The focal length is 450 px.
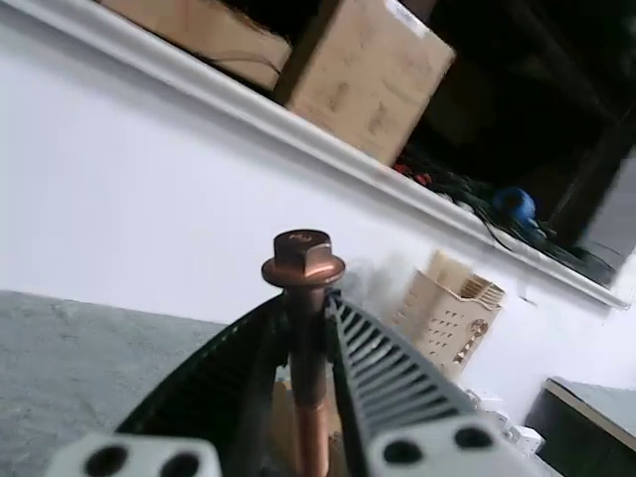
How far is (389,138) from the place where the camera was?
0.572 meters

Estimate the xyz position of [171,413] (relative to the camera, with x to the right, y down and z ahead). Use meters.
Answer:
(-0.028, 0.033, 0.085)

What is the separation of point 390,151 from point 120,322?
0.376 m

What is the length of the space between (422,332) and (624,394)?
1145mm

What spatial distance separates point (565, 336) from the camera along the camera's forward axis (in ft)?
3.568

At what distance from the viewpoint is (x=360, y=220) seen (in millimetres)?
624

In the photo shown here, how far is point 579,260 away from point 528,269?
21.3 centimetres

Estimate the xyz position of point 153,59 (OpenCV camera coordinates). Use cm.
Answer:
(-14.6, -16.1, 40.0)

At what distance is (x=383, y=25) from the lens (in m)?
0.512

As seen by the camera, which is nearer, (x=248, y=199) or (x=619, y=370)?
(x=248, y=199)

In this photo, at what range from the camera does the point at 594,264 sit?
105.8 cm

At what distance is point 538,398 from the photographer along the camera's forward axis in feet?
3.716

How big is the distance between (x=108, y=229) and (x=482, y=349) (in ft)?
2.416

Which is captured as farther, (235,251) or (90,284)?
(235,251)

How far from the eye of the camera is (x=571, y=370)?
119.1 cm

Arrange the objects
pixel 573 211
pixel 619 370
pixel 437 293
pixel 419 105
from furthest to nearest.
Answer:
pixel 619 370 → pixel 573 211 → pixel 437 293 → pixel 419 105

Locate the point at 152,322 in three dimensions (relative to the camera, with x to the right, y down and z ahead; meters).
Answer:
(-0.183, 0.091, 0.496)

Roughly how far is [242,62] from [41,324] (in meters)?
0.332

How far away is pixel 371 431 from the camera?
8.1cm

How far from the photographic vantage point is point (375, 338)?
0.109 metres

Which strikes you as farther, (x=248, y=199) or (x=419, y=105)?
(x=419, y=105)

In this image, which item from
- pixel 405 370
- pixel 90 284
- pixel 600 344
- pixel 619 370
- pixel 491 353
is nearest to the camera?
pixel 405 370

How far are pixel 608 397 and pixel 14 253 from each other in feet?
4.713
